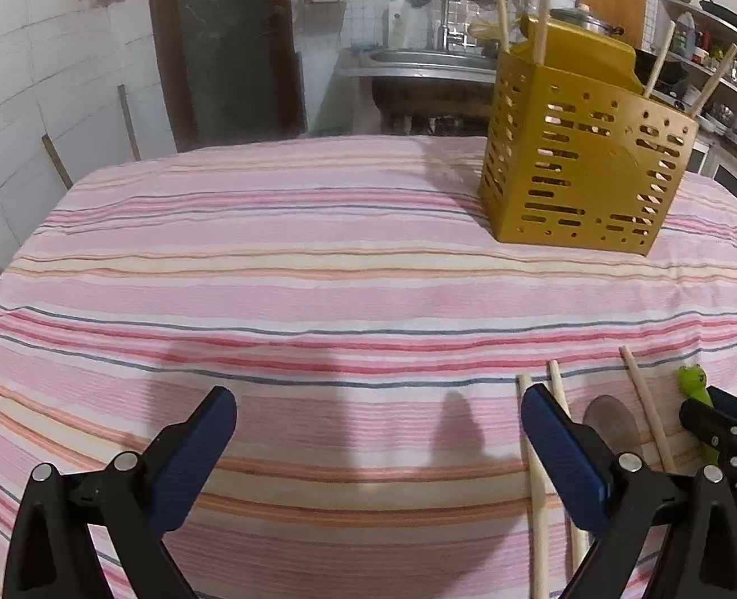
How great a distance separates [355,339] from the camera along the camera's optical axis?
17.6 cm

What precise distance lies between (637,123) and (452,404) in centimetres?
21.2

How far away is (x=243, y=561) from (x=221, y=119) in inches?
65.21

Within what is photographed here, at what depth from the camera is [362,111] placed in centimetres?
97.7

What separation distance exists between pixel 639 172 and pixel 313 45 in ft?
4.546

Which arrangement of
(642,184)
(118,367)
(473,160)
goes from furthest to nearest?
(473,160)
(642,184)
(118,367)

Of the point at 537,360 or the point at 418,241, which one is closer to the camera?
the point at 537,360

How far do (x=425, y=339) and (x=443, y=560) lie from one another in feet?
0.354

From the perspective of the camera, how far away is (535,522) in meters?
0.109

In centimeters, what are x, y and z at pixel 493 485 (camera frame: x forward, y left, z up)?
(12.4, -5.2, -7.8)

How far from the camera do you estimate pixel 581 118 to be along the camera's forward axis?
0.161 m

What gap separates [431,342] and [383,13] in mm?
1412

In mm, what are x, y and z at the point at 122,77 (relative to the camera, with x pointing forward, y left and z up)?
(1058, 1155, 1018)

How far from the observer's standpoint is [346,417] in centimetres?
14.7

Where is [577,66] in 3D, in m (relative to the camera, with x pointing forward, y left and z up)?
(0.190, -0.164, 0.183)

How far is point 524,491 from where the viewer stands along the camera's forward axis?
12.1cm

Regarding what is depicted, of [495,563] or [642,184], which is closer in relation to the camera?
[495,563]

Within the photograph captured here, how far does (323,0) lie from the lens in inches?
34.18

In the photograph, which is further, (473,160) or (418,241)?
(473,160)

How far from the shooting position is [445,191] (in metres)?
0.274

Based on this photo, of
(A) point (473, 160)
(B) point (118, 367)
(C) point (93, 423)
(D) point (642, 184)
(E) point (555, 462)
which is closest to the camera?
(E) point (555, 462)

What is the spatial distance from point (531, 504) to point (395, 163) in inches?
11.36

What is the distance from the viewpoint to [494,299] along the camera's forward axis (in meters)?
0.192
